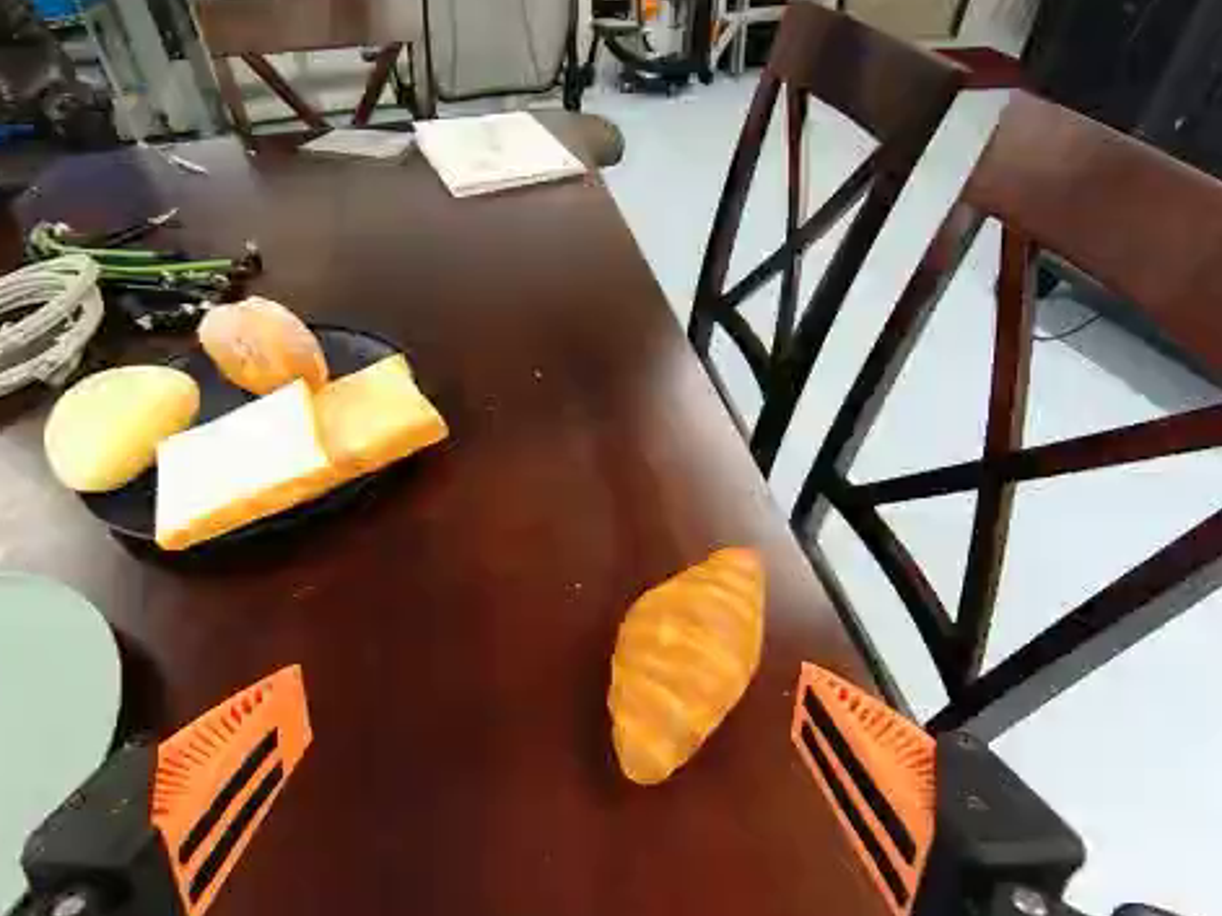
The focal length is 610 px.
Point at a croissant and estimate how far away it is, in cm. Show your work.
Location: (691, 637)
Opposite edges: (672, 771), (698, 565)
Span in the image = √((698 − 672)² + (771 − 565)²) = 208 px
Real span ≈ 10.5 cm
Distance from the camera = focal length × real span / span in the image = 610 × 10.5 / 208 = 30.8 cm
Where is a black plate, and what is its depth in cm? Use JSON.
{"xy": [125, 507], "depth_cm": 40.9}
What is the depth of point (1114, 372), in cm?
171.4
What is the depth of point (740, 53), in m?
3.830
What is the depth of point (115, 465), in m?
0.405
